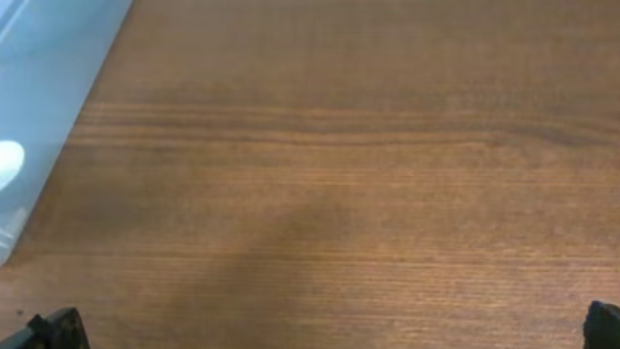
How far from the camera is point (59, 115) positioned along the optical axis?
0.29m

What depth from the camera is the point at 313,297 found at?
23.8 cm

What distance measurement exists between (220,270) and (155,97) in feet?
0.44

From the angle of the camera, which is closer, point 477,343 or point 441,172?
point 477,343

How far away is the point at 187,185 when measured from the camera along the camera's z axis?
278mm

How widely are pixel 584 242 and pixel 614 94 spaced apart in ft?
0.36

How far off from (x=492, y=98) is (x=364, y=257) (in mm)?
133

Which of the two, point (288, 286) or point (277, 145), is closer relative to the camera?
point (288, 286)

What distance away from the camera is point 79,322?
0.10 m

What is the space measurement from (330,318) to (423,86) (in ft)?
0.52

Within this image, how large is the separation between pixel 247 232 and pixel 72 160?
0.12 meters

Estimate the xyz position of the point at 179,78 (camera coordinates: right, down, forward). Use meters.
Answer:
(-0.087, -0.064, 0.327)

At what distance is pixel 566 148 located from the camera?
0.898 feet

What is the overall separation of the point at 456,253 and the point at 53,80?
0.24 m

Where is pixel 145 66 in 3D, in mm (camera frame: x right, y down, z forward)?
(-113, -74, 336)

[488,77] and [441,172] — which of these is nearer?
[441,172]

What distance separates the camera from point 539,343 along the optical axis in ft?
0.71

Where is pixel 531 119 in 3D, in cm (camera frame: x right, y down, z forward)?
(13.2, -3.3, 28.6)

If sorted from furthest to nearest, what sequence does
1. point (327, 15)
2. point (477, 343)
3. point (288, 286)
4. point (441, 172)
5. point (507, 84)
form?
point (327, 15)
point (507, 84)
point (441, 172)
point (288, 286)
point (477, 343)

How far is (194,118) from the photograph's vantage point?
306 mm

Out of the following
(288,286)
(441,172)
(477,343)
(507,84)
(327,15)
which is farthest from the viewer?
(327,15)

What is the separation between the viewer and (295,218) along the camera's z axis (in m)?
0.26

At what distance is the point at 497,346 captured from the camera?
0.717 feet
